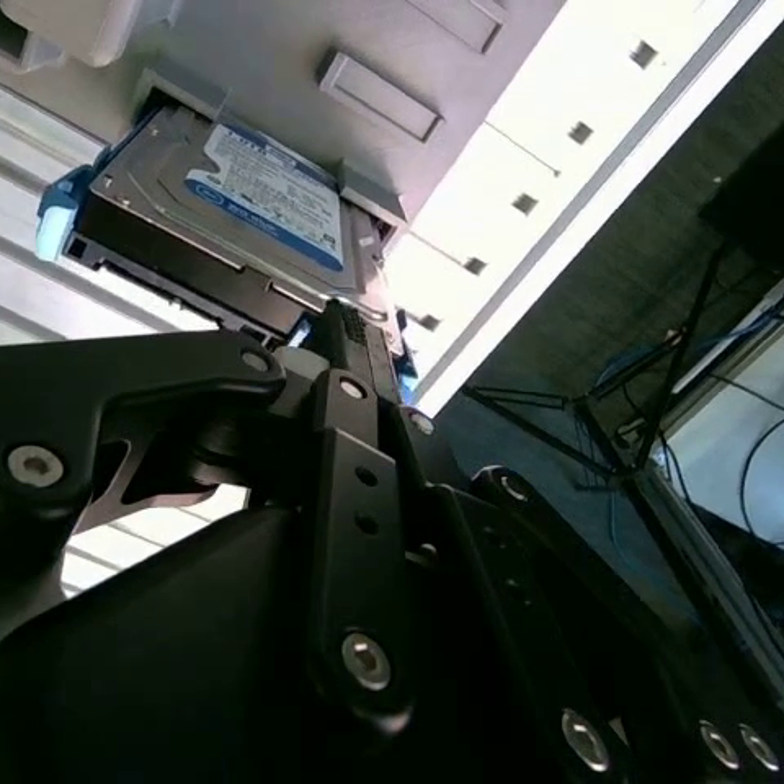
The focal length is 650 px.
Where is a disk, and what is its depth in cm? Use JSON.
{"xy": [252, 206], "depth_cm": 21.5}
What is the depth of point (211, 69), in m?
0.28
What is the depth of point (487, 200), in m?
0.32
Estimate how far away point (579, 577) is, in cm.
10.4
